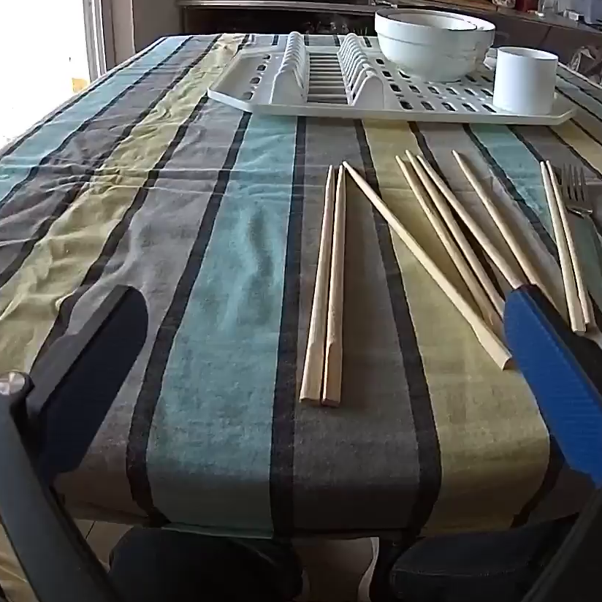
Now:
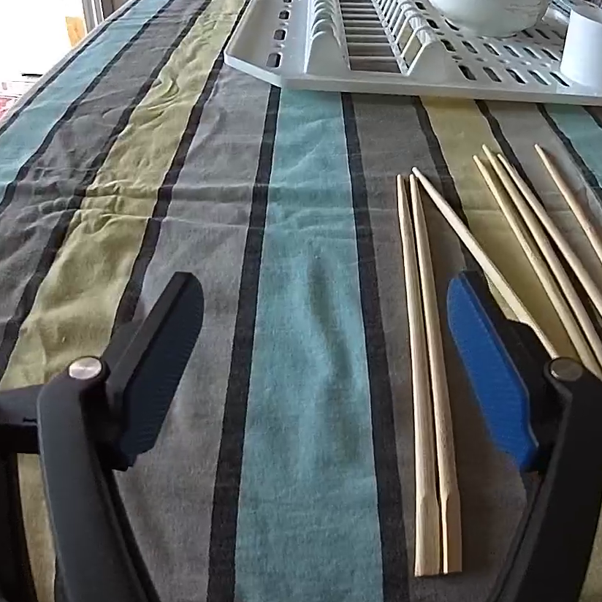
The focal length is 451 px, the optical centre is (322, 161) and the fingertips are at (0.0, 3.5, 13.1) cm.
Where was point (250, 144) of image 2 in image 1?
[222, 148]
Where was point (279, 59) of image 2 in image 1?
[251, 95]
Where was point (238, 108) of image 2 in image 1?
[215, 127]
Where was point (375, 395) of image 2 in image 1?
[287, 286]
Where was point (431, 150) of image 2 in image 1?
[362, 153]
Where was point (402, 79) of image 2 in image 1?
[347, 107]
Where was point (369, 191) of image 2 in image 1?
[306, 175]
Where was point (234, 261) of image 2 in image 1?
[198, 211]
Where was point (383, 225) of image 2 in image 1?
[313, 194]
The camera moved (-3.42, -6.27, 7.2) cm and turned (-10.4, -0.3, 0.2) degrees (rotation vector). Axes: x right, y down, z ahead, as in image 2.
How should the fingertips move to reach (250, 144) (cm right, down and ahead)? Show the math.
In image 1: (222, 148)
Lens distortion: small
Corrected for the turn = (222, 148) rotated by (10.4, 0.3, -0.2) degrees = (222, 65)
Disparity in y = 65 − 144 = -79 px
Pixels from centre = 65 − 161 = -96 px
Depth = (focal length × move down − pixels from centre × move ahead) ÷ disparity = (451 × (-6.27) − (-96) × 7.2) ÷ (-79) = (-2827.77 − (-691.2)) ÷ (-79) = -2136.57 ÷ (-79) = 27.0 cm
Right of the camera = (x − centre x) × depth ÷ focal length = (250 − 322) × 27.0 ÷ 451 = -4.3 cm
Down from the camera = (y − centre y) × depth ÷ focal length = (144 − 161) × 27.0 ÷ 451 = -1.0 cm
From the fingertips = (right, down, depth) − fingertips = (-4.3, -1.0, 27.0) − (0.0, 3.5, 13.1) = (-4.3, -4.5, 13.9) cm
Between the fingers? no
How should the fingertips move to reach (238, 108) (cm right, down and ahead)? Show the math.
In image 1: (215, 127)
Lens distortion: small
Corrected for the turn = (215, 127) rotated by (10.4, 0.3, -0.2) degrees = (214, 43)
Disparity in y = 43 − 108 = -65 px
Pixels from centre = 43 − 161 = -118 px
Depth = (focal length × move down − pixels from centre × move ahead) ÷ disparity = (451 × (-6.27) − (-118) × 7.2) ÷ (-65) = (-2827.77 − (-849.6)) ÷ (-65) = -1978.17 ÷ (-65) = 30.4 cm
Right of the camera = (x − centre x) × depth ÷ focal length = (238 − 322) × 30.4 ÷ 451 = -5.7 cm
Down from the camera = (y − centre y) × depth ÷ focal length = (108 − 161) × 30.4 ÷ 451 = -3.6 cm
From the fingertips = (right, down, depth) − fingertips = (-5.7, -3.6, 30.4) − (0.0, 3.5, 13.1) = (-5.7, -7.1, 17.3) cm
Between the fingers? no
